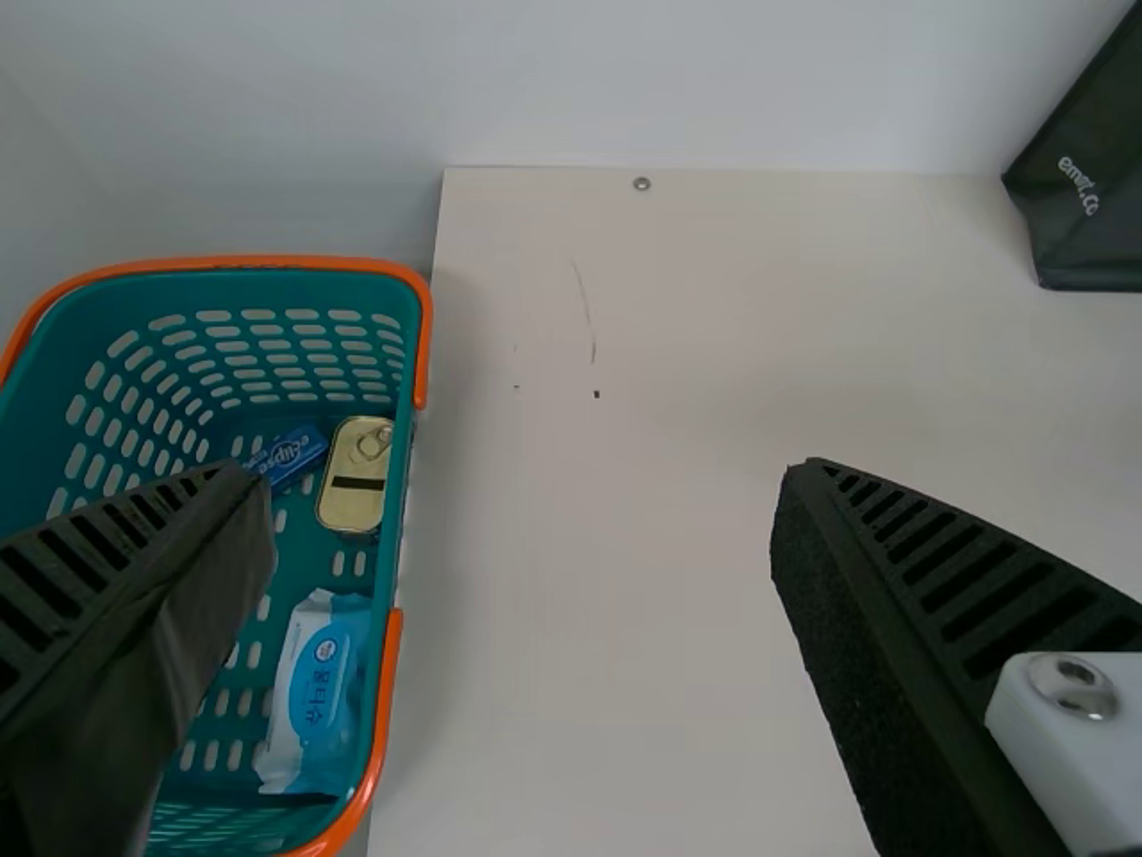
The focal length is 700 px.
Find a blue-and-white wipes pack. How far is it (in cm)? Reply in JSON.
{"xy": [307, 757], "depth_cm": 47.3}
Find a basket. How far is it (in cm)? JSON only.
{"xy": [165, 366], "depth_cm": 55.9}
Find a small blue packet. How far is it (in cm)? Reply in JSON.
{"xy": [295, 450], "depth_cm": 61.2}
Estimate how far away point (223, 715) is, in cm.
53.4
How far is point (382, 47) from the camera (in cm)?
50.4
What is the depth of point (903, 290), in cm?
55.3
